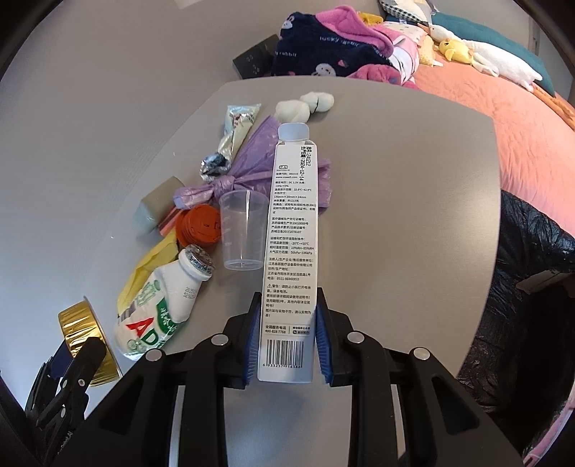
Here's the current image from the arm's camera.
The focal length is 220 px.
The real width of the white carton is roughly 2.6cm.
Comparing the purple bag and the white carton, the more distant object is the purple bag.
